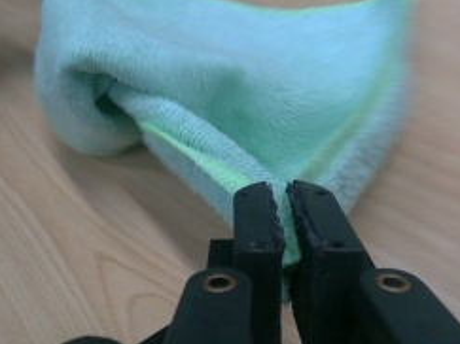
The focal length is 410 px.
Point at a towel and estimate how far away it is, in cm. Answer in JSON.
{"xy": [256, 91], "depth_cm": 19.6}
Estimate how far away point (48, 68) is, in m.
0.18
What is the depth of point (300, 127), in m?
0.19
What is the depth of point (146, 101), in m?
0.17
